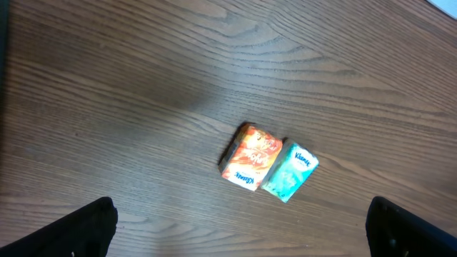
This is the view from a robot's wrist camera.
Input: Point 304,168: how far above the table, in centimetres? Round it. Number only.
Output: 3
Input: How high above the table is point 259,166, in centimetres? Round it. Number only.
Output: 3
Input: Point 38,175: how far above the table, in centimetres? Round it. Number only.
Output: 0
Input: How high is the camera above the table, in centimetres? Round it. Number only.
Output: 28
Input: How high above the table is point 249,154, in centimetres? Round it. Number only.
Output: 3
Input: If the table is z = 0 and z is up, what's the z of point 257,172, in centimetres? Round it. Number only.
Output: 3
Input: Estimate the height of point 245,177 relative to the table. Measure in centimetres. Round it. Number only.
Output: 3
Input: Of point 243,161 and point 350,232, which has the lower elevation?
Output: point 350,232
